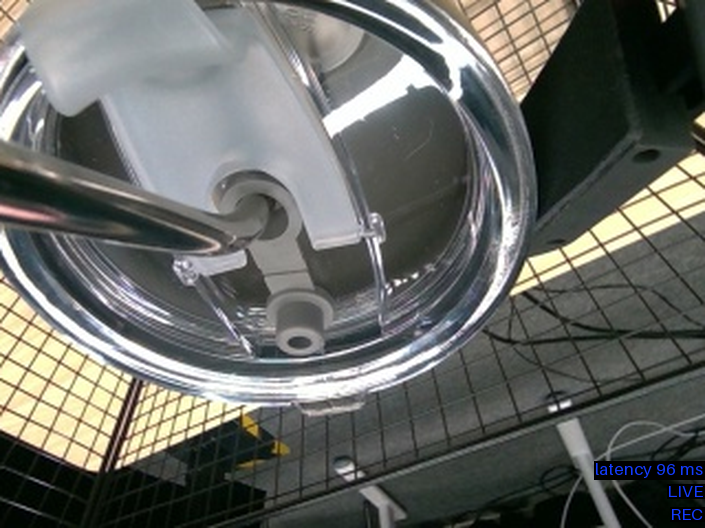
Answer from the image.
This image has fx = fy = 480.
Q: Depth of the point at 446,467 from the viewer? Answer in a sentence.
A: The point at 446,467 sits 175.1 cm from the camera.
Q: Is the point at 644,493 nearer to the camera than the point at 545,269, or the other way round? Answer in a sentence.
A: Depth-wise, of the point at 545,269 and the point at 644,493, the nearer is the point at 545,269.
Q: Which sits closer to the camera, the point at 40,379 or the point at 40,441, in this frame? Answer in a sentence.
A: Comparing the point at 40,379 with the point at 40,441, the nearer to the camera is the point at 40,379.
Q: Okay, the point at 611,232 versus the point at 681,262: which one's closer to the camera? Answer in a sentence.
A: Between the point at 611,232 and the point at 681,262, the one that comes first in depth is the point at 611,232.
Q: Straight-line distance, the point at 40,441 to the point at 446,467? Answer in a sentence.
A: Measured point to point, the point at 40,441 and the point at 446,467 are 156.2 cm apart.
